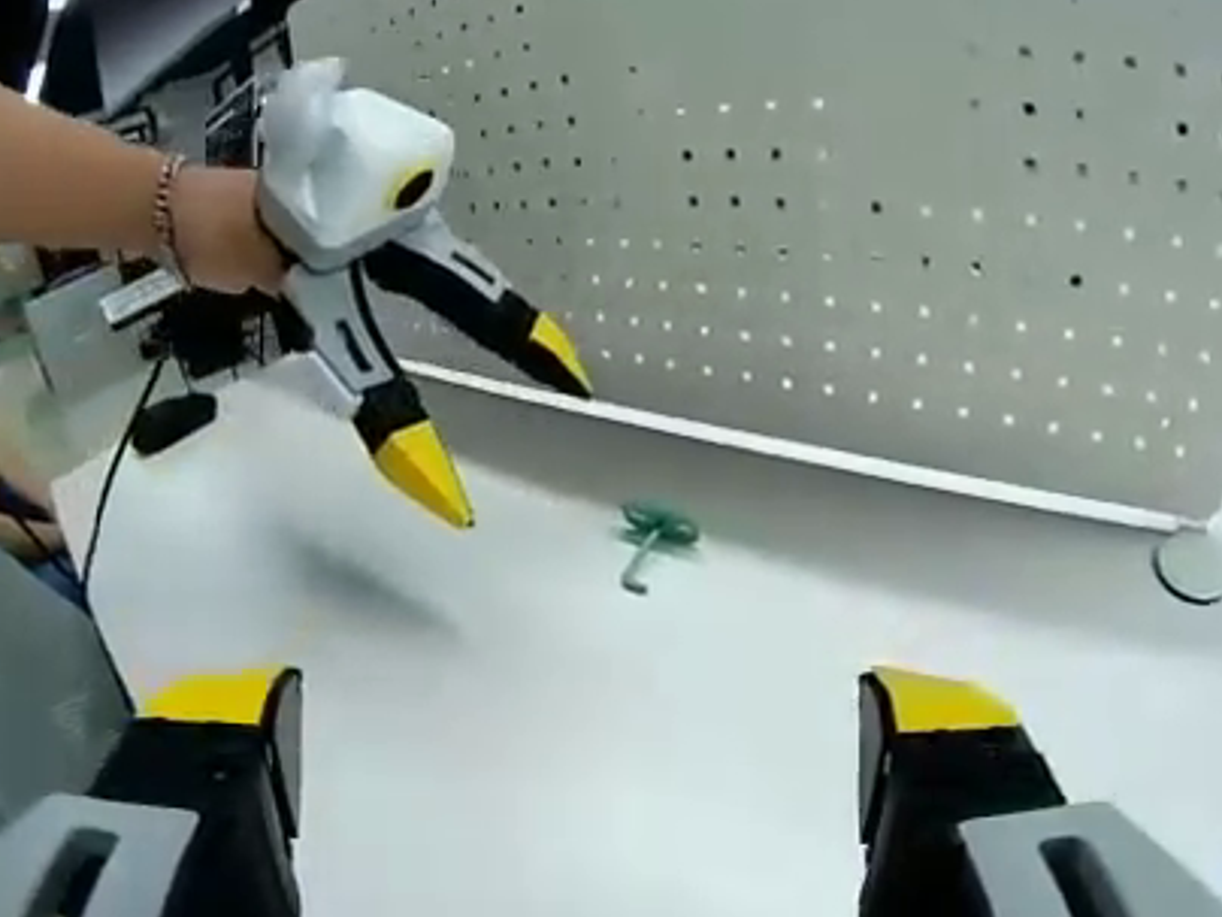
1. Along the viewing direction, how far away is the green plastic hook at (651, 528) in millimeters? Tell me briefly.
Looks like 324 millimetres.
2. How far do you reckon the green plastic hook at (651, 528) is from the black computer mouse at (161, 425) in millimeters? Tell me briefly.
~478 millimetres
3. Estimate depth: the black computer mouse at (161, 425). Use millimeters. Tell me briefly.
524 millimetres.
